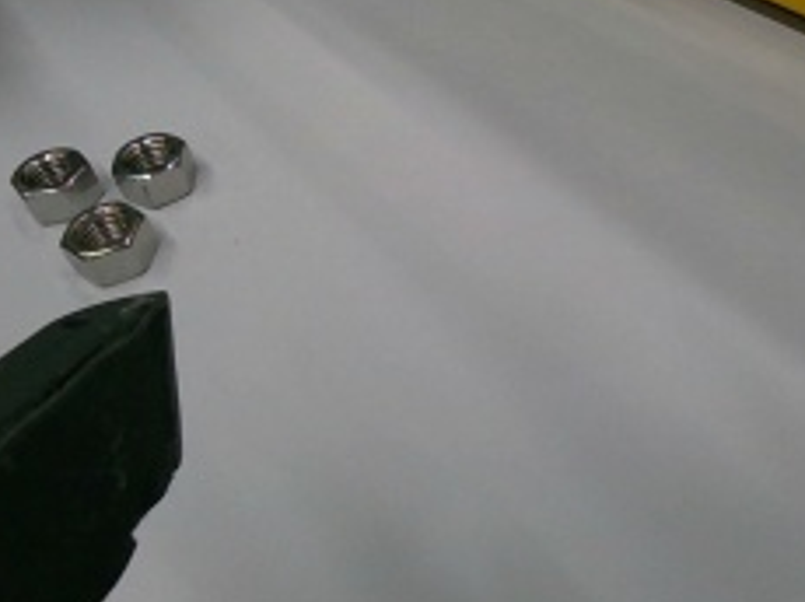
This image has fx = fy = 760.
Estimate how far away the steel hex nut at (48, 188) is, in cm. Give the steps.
Real span ~ 2.1 cm
Endpoints: (25, 204), (86, 164)
Apparent span = sqrt((86 - 25)**2 + (204 - 164)**2) = 73 px
Depth = focal length * real span / apparent span = 760 * 2.1 / 73 = 21.9 cm
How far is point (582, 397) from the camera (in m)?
0.178
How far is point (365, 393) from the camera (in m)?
0.182
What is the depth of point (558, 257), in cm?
20.8
